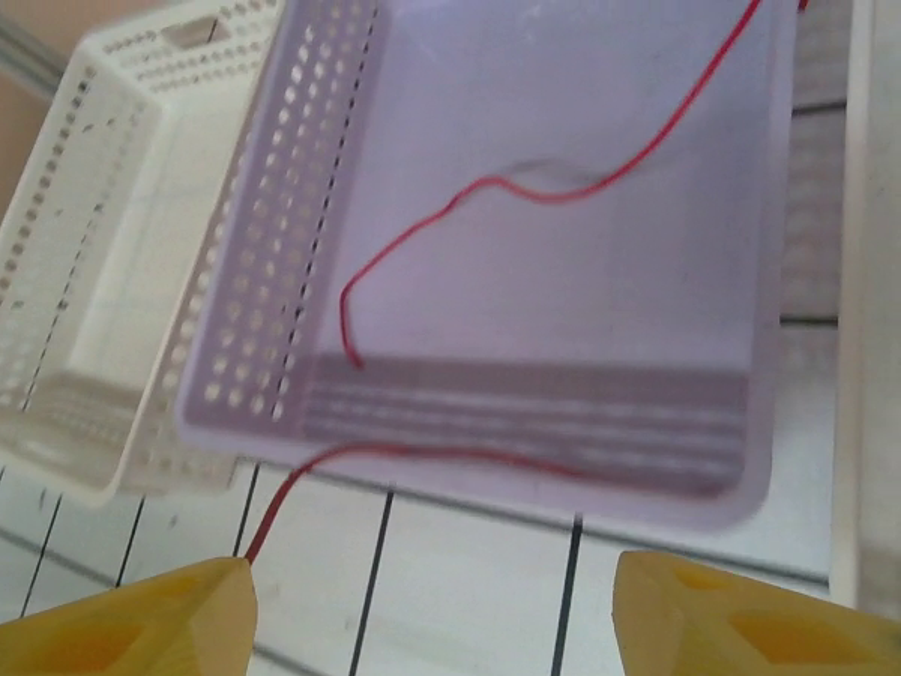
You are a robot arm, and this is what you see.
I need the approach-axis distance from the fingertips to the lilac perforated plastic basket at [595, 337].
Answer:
18.8 cm
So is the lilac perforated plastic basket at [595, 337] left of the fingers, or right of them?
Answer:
right
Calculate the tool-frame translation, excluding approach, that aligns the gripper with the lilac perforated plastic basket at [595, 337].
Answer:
right 7.9 cm, down 3.9 cm
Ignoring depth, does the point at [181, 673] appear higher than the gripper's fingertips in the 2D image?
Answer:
no
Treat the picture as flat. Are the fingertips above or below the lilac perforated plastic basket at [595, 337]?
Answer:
below
